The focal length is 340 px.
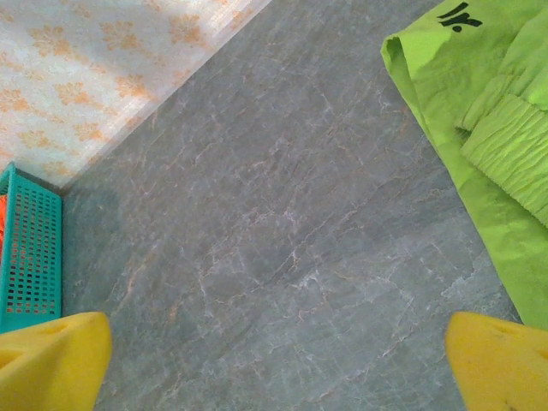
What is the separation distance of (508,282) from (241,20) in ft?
1.523

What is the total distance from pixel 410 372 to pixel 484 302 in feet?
0.249

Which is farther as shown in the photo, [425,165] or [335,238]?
[335,238]

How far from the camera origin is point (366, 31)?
347 mm

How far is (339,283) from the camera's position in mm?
302

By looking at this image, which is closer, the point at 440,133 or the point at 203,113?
the point at 440,133

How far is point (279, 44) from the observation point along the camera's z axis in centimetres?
42.2

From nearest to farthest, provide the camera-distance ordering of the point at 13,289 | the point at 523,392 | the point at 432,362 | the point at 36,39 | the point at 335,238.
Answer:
the point at 523,392 < the point at 432,362 < the point at 335,238 < the point at 36,39 < the point at 13,289

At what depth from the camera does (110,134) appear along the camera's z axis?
0.643 metres

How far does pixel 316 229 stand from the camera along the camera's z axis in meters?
0.330

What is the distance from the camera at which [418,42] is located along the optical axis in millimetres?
250

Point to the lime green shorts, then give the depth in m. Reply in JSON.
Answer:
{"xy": [505, 136], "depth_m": 0.208}

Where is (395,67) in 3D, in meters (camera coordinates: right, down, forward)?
(0.100, -0.116, 0.284)

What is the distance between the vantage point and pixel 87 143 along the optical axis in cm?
65.5

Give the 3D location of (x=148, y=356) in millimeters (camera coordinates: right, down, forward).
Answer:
(-170, 202, 437)

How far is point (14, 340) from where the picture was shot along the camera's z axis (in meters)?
0.074

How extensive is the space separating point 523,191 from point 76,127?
67.8cm

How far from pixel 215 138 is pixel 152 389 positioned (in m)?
0.332
